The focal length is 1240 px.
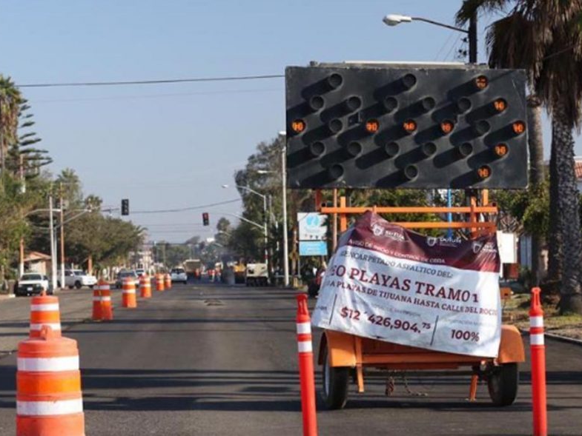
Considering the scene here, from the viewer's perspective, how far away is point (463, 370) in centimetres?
1296

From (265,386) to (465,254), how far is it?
170 inches

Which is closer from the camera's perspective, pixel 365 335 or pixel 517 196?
pixel 365 335

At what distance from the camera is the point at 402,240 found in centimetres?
1235

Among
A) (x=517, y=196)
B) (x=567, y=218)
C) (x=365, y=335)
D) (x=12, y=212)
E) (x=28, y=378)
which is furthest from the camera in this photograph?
(x=12, y=212)

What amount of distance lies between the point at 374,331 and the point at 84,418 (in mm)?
3128

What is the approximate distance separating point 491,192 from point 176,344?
87.7 feet

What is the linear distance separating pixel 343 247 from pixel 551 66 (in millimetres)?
15867

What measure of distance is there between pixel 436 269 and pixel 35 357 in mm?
4480

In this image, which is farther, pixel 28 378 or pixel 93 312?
pixel 93 312

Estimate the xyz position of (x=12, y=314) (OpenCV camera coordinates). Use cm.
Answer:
(-901, 315, 4018)

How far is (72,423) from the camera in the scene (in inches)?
368

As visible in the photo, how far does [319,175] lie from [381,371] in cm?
235

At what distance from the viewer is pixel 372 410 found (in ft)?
42.7

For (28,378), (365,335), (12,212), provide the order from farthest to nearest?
(12,212)
(365,335)
(28,378)

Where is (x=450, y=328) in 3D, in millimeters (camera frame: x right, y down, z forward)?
(1580, 1095, 12256)

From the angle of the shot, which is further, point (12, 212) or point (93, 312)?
point (12, 212)

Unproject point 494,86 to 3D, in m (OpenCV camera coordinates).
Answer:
(2.34, -1.52, 14.22)

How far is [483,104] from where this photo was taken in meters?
14.1

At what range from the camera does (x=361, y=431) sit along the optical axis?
11363 millimetres

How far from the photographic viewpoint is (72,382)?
30.9 feet

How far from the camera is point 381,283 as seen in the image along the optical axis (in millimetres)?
12268

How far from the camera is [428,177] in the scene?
549 inches
